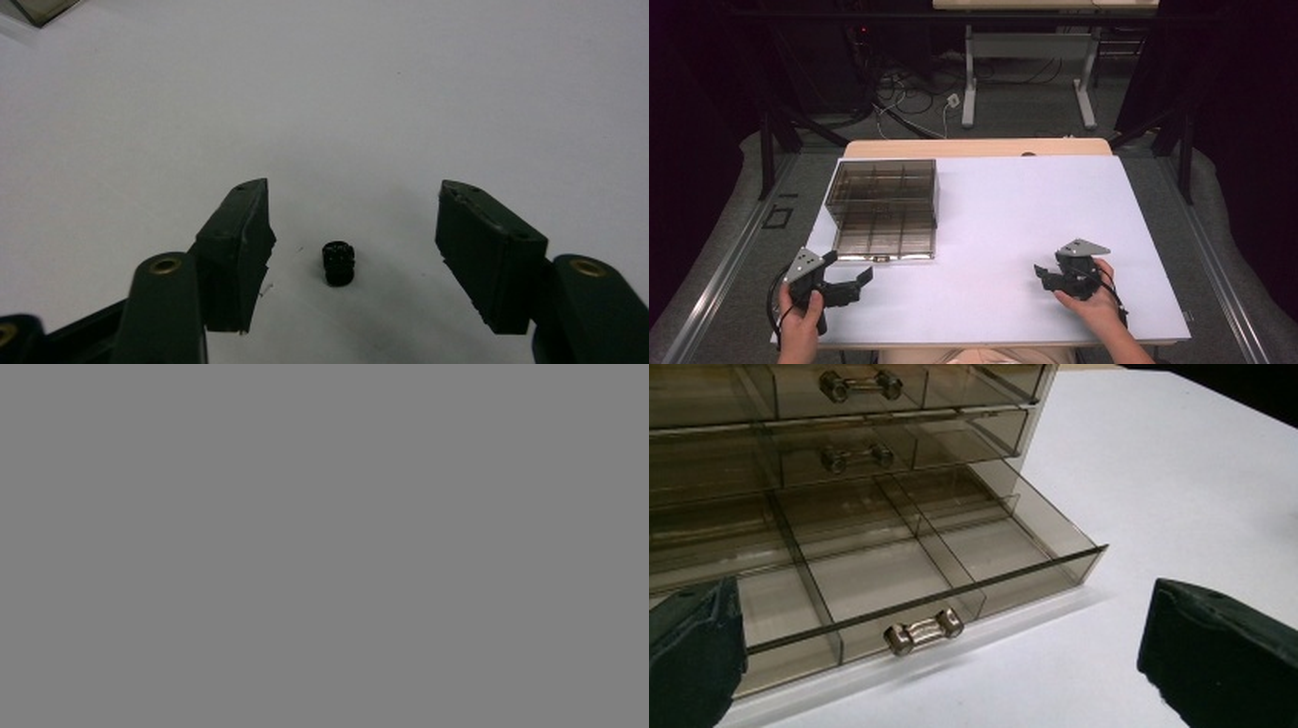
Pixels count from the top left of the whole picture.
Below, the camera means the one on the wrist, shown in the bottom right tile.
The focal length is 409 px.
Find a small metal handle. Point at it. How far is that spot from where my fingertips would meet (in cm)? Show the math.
Where the fingertips would meet: at (949, 616), depth ~ 11.4 cm
Small metal handle: at (923, 633), depth ~ 17.6 cm
Forward = object depth - fingertip depth = 17.6 - 11.4 = 6.2 cm
Right of the fingertips ~ -0.6 cm
Down from the fingertips ~ 1.1 cm
Distance = sqrt(forward**2 + right**2 + down**2) = sqrt(6.2**2 + (-0.6)**2 + 1.1**2) = 6.3 cm
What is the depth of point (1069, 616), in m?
0.221
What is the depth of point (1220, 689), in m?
0.072
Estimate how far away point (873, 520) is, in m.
0.249
